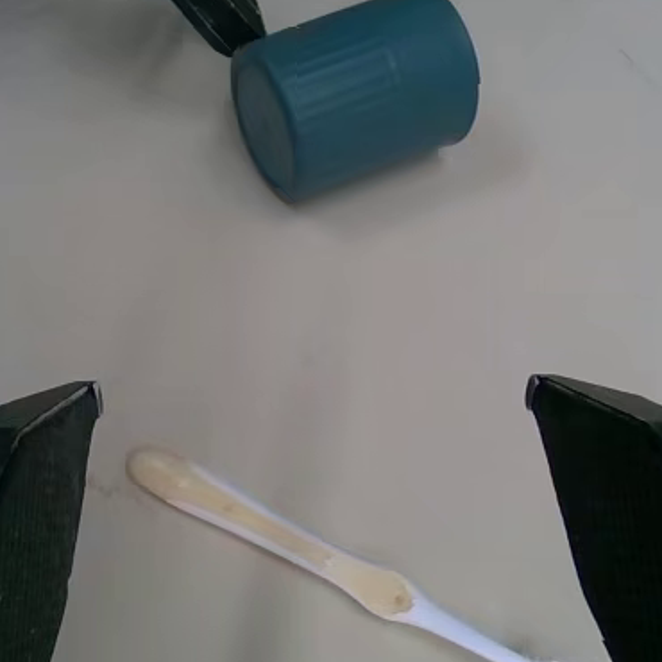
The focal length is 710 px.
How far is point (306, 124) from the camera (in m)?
0.292
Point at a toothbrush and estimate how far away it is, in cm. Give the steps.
Pixel: (333, 568)
Endpoints: (373, 614), (395, 573)
Apparent size = √((395 − 373)² + (614 − 573)²) = 47 px
Physical size ≈ 1.6 cm
Distance = focal length × physical size ÷ apparent size = 710 × 1.6 ÷ 47 = 24.2 cm
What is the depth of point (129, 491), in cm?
26.4
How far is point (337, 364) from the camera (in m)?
0.293
